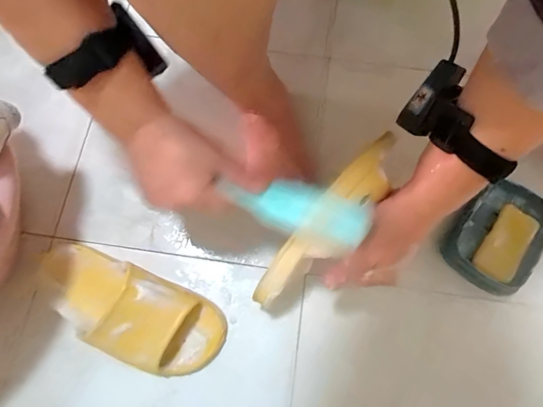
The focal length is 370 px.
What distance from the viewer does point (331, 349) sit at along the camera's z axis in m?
0.446

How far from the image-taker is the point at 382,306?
0.459 meters

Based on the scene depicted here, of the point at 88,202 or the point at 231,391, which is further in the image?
the point at 88,202

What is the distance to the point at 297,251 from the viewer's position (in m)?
0.373

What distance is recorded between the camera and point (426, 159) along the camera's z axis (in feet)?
1.089

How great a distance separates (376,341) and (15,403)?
0.421 meters

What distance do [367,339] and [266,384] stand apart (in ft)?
0.440

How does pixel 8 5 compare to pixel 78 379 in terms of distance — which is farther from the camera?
pixel 78 379

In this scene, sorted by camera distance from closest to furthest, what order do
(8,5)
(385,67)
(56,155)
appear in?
1. (8,5)
2. (56,155)
3. (385,67)

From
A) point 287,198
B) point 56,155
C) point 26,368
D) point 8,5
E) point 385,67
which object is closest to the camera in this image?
point 8,5

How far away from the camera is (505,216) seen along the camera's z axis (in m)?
0.456

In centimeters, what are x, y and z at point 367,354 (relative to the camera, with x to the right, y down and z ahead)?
(11.7, 18.4, 44.7)

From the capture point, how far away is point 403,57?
0.600m

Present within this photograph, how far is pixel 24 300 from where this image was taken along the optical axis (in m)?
0.442

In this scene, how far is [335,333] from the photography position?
0.451 m

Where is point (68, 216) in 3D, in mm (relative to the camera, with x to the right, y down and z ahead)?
(-270, 18, 489)

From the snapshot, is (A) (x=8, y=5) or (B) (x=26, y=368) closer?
(A) (x=8, y=5)

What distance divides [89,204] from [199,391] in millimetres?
276

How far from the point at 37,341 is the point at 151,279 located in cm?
18.2

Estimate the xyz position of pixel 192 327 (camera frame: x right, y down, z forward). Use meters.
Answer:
(-0.092, 0.145, 0.427)

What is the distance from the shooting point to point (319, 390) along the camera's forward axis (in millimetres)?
430

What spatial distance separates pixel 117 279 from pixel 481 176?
0.372m

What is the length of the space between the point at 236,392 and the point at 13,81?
53.7 centimetres
